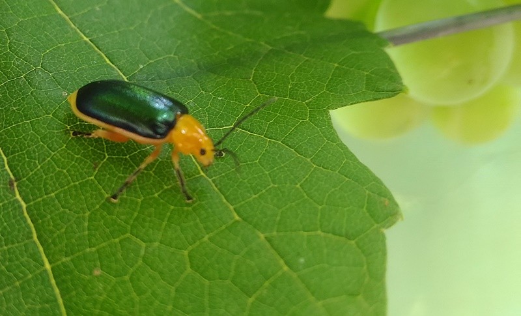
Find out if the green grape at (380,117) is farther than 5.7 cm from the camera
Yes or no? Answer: yes
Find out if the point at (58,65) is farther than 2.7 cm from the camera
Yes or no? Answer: yes
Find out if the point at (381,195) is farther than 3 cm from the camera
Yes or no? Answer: yes
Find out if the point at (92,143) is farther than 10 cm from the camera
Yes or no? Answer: no
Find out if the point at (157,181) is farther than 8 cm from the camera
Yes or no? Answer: no
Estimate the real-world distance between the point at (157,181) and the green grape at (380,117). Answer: about 3.3 cm
